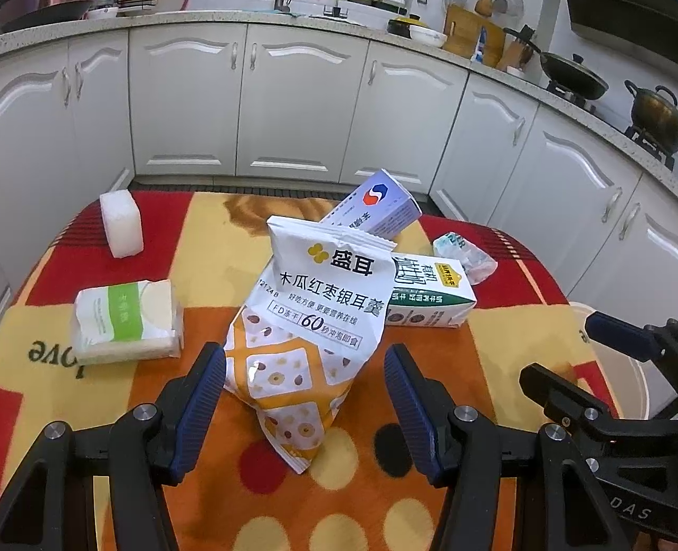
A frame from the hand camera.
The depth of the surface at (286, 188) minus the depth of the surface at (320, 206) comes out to 102.1 centimetres.
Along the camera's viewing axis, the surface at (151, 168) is 114.7 centimetres out.
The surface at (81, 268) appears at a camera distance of 21.4 centimetres.
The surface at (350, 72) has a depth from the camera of 106.8 centimetres.
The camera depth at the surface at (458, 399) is 20.9 centimetres.
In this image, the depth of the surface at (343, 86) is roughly 110.6 centimetres.
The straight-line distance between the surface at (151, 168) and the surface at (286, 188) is 59.9 centimetres.
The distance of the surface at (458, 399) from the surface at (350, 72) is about 121.3 centimetres.
